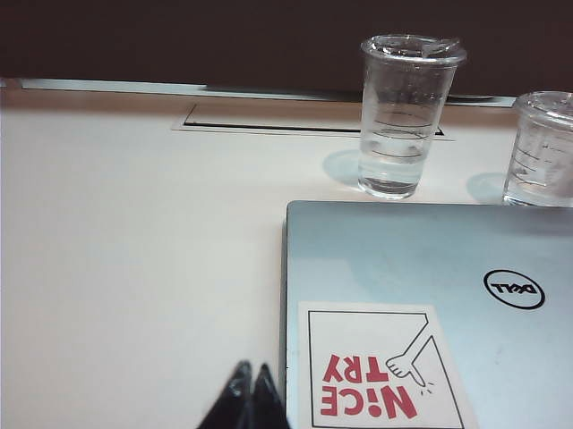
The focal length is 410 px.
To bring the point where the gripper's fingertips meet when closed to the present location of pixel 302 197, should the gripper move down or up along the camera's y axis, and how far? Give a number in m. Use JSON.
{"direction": "up", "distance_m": 0.057}

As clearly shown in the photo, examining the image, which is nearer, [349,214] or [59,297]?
[59,297]

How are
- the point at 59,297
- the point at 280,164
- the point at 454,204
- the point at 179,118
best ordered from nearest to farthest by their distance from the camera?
the point at 59,297 → the point at 454,204 → the point at 280,164 → the point at 179,118

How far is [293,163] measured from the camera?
0.49 metres

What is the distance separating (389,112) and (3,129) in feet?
1.64

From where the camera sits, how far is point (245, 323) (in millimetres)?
277

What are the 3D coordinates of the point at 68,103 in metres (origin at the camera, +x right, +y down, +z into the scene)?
(-0.349, -0.174, 0.632)

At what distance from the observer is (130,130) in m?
0.55

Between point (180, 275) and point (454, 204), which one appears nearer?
point (180, 275)

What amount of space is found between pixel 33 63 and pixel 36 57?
11 mm

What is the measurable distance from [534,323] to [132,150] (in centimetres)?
45.1

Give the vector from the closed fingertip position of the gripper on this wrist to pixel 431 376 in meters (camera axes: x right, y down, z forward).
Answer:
(0.086, 0.053, 0.134)

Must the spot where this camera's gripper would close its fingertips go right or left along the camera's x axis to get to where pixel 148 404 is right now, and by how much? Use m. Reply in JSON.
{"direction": "left", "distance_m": 0.071}

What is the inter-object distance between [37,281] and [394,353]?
0.26 metres

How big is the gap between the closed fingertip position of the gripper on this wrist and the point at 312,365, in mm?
146

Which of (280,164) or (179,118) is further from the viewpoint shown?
(179,118)

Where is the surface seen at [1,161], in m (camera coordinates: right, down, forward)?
(-0.332, -0.062, 0.462)

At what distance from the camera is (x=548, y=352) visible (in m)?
0.25

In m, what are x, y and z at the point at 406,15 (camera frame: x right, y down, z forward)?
(0.166, -0.295, 0.601)

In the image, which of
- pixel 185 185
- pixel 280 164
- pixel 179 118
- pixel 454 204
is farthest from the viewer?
pixel 179 118

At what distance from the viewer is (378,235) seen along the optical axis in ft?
1.11

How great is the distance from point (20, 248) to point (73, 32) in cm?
42.8

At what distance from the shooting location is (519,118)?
0.38 meters

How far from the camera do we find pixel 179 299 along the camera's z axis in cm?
29.3

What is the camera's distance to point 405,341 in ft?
0.81

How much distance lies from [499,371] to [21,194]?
438 millimetres

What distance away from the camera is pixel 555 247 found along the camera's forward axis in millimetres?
335
